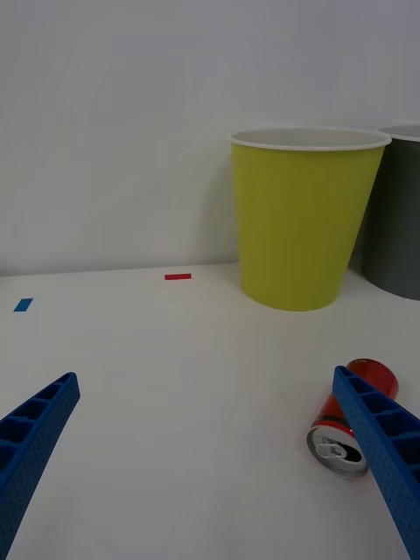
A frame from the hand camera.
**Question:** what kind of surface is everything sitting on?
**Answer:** Everything is on a plain white surface in front of a white wall.

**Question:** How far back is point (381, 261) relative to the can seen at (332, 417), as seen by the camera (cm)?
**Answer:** About 25.0 centimeters

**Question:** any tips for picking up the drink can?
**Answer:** Grip gently across its sides; avoid crushing it.

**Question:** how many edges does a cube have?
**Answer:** A cube has 12 edges.

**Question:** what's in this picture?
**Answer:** A wrist or gripper camera view with blue fingers at the edges shows a red drink can lying on its side, a yellow-green bin and a dark gray bin on a white surface.

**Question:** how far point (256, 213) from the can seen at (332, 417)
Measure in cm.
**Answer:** About 26.0 centimeters

